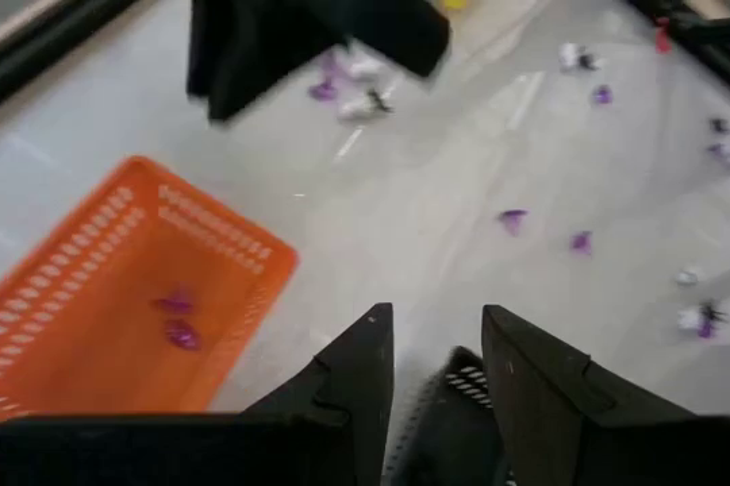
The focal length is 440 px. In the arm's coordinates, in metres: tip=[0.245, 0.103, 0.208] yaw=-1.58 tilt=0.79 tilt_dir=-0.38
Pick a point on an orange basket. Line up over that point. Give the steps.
Orange basket: pixel (88, 343)
Spot straight below the gripper: (307, 386)
Error right in the image ≈ -0.132 m
Error up in the image ≈ 0.021 m
Image right, in the arm's axes = (cos(yaw), sin(yaw)) = (cos(-1.58), sin(-1.58)) = (-0.009, -1.000)
Image up, in the arm's axes = (-sin(yaw), cos(yaw)) = (1.000, -0.009)
Move = error right · image right + error up · image up = -0.132 · (-0.009, -1.000) + 0.021 · (1.000, -0.009) = (0.022, 0.132) m
Target = tip + move = (0.245, 0.103) + (0.022, 0.132) = (0.267, 0.235) m
Length of the move = √(0.022² + 0.132²) = 0.134 m
Lined up to begin with (within 0.02 m)? 0.134 ≥ 0.02, so no
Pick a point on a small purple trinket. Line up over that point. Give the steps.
Small purple trinket: pixel (511, 216)
Spot straight below the gripper: (307, 386)
Error right in the image ≈ 0.177 m
Error up in the image ≈ 0.155 m
Image right, in the arm's axes = (cos(yaw), sin(yaw)) = (cos(-1.58), sin(-1.58)) = (-0.009, -1.000)
Image up, in the arm's axes = (-sin(yaw), cos(yaw)) = (1.000, -0.009)
Move = error right · image right + error up · image up = 0.177 · (-0.009, -1.000) + 0.155 · (1.000, -0.009) = (0.153, -0.178) m
Target = tip + move = (0.245, 0.103) + (0.153, -0.178) = (0.398, -0.075) m
Length of the move = √(0.153² + (-0.178)²) = 0.235 m
Lined up to begin with (within 0.02 m)? 0.235 ≥ 0.02, so no
